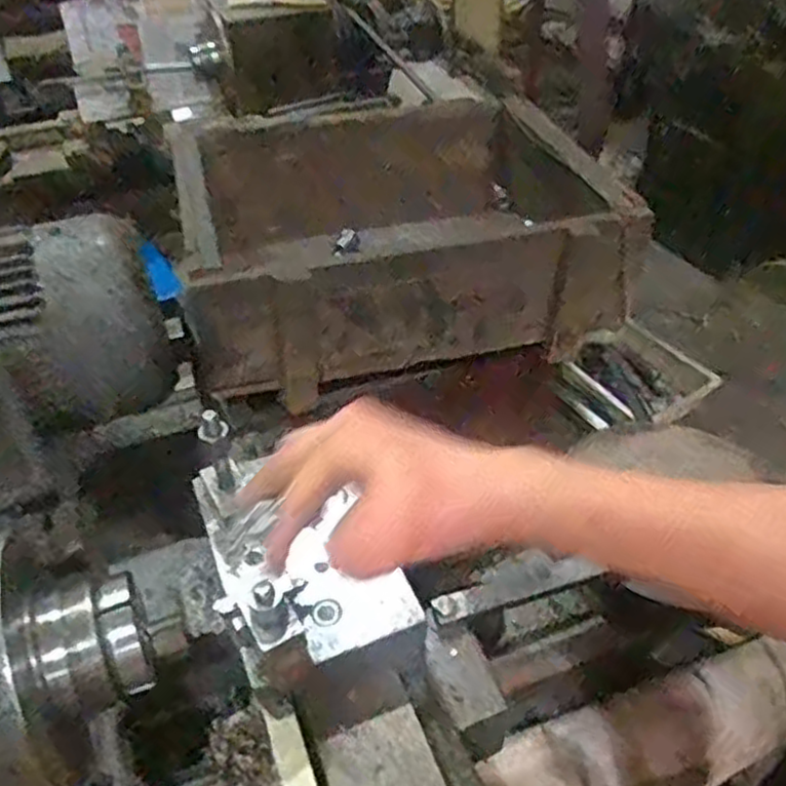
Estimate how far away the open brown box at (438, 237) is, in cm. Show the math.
Edge pixels: (178, 267), (653, 221)
Physical span ≈ 48.3 cm
Span in the image = √((653 - 178)² + (267 - 221)²) = 477 px
Focal length ≈ 750 px
Depth = focal length × physical span / span in the image = 750 × 48.3 / 477 = 75.9 cm
